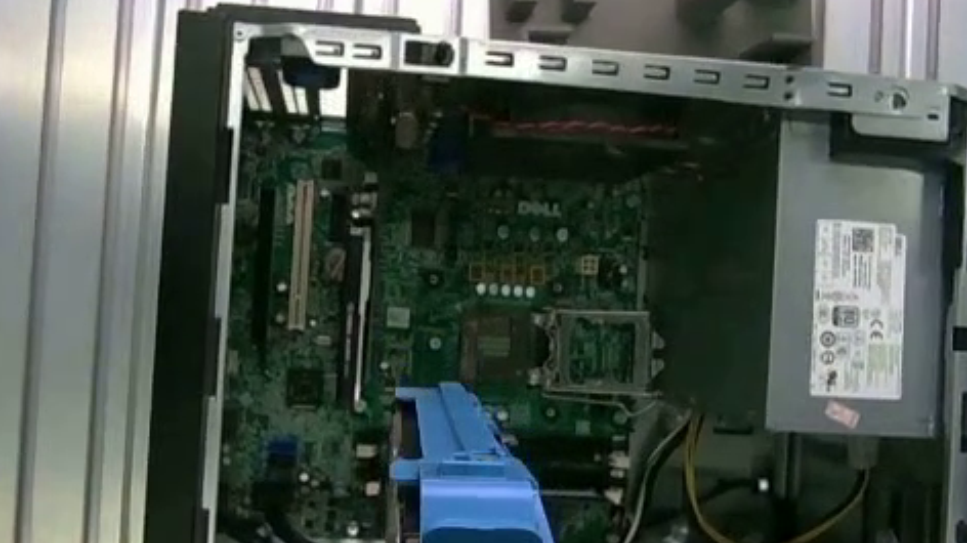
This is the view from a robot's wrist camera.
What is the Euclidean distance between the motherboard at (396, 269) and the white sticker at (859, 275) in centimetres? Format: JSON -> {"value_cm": 24.1}
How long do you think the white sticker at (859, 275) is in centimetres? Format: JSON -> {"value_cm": 7.7}
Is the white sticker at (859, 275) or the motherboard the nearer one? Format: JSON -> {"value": "white sticker"}
